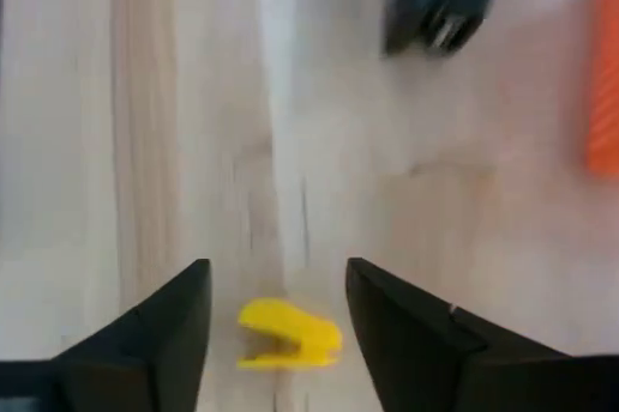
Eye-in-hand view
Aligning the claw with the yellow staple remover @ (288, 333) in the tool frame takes 0.3 cm right and 3.6 cm down.
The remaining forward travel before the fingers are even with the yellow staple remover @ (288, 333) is 2.3 cm.
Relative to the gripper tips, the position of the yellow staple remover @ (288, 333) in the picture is lower.
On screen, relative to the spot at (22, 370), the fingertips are higher.
